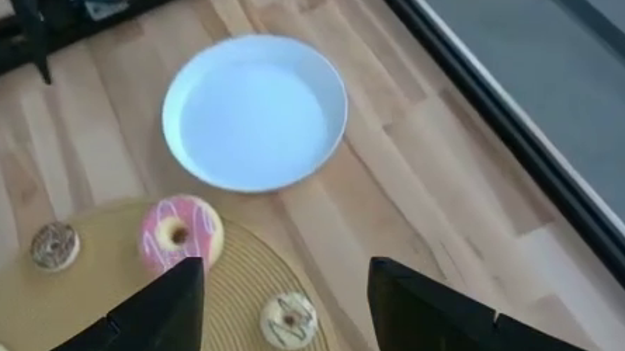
Operator: Which direction, left or right, aligns the end effector with the pink donut at <180, 225>? Reply in plain English.
Robot: To center on the pink donut at <180, 225>, the arm must translate left.
Operator: How far left or right of the fingertips is the white plate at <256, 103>, in m? Reply in plain English.
Robot: Measured sideways from the fingers, the position of the white plate is 0.007 m to the left.
Operator: In the approach direction, what's the distance between the fingertips and the pale donut at <290, 312>, in m? Reply in plain English.
Robot: The forward distance from the fingertips along the tool axis to the pale donut at <290, 312> is 0.249 m.
Operator: Vertical misalignment, gripper frame, to the pale donut at <290, 312>: how much and which way, in m? Reply in plain English.
Robot: In the gripper frame, the vertical correction needed to align with the pale donut at <290, 312> is 0.175 m down.
